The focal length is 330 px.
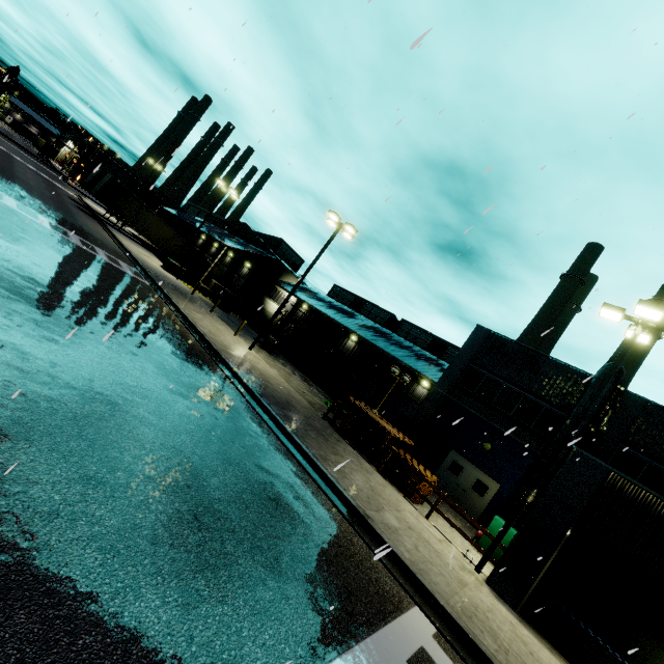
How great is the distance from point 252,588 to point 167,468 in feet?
7.72

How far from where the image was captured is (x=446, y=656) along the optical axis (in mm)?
5988

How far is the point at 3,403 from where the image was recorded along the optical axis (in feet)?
15.0

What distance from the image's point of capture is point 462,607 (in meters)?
7.54

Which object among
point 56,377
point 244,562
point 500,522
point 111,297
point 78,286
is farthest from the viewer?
point 500,522

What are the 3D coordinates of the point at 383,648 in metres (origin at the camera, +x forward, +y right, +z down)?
(5.10, 0.79, 4.87)

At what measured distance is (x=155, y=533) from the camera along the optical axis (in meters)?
4.27

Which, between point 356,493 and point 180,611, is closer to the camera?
point 180,611

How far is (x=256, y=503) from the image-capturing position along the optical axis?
21.0ft

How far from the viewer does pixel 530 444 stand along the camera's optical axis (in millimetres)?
17812

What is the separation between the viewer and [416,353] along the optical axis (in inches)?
1156

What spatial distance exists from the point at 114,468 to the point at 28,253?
10.1 meters

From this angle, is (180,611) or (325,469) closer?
(180,611)

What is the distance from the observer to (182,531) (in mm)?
4594

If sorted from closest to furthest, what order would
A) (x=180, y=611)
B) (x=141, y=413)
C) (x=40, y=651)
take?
1. (x=40, y=651)
2. (x=180, y=611)
3. (x=141, y=413)

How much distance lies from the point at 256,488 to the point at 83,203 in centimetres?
4643

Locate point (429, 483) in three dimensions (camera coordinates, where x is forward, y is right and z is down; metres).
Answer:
(12.66, 3.70, 5.79)

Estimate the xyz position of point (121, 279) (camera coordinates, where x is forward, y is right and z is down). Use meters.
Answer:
(16.41, -10.38, -2.59)

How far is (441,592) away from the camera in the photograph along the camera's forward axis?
7.51 metres

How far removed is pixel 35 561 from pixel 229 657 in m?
2.16

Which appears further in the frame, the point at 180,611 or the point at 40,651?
the point at 180,611

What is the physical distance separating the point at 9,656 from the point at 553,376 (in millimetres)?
21888

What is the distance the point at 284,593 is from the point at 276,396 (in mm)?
9580
